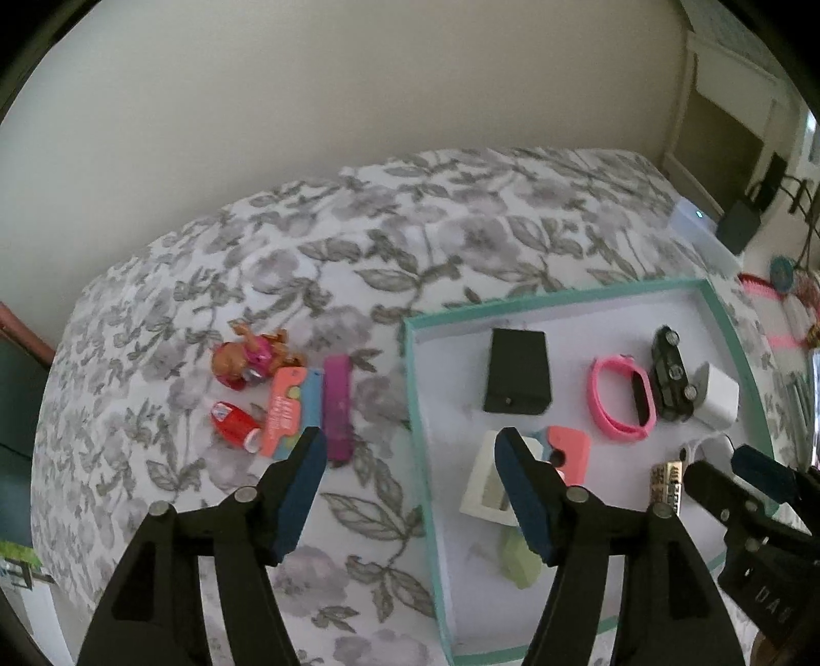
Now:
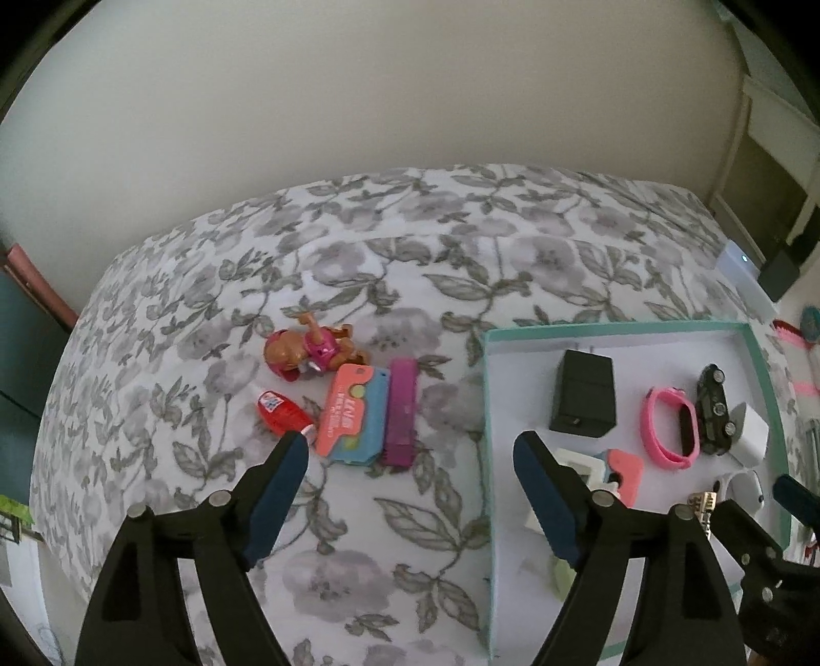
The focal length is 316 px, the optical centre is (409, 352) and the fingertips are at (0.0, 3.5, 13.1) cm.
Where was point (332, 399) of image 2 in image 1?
[272, 403]
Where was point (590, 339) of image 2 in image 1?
[523, 315]
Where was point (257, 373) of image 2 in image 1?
[210, 386]
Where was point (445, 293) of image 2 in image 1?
[375, 287]
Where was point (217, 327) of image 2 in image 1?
[174, 347]
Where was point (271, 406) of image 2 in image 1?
[221, 415]
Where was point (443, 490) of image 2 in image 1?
[383, 481]
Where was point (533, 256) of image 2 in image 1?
[463, 239]
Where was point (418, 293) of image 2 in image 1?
[350, 290]
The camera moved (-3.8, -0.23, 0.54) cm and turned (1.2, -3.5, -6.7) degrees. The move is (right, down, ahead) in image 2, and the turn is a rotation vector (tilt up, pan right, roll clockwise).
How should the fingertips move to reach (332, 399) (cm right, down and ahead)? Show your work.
Match in image 1: (272, 403)
Lens distortion: too large to triangulate
Depth by eye ~ 21.3 cm
Right of the camera ~ -5.3 cm
Down from the camera ~ 3.3 cm
Offset = (right, down, depth) - fingertips = (-5.3, 3.3, 21.3) - (0.0, 3.5, 13.1) = (-5.3, -0.2, 8.2) cm
Between the fingers? no
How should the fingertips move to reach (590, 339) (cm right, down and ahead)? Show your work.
Match in image 1: (523, 315)
Lens distortion: too large to triangulate
Depth by eye ~ 21.0 cm
Right of the camera ~ 13.7 cm
Down from the camera ~ -0.9 cm
Offset = (right, down, depth) - fingertips = (13.7, -0.9, 21.0) - (0.0, 3.5, 13.1) = (13.7, -4.4, 7.9) cm
Between the fingers? no
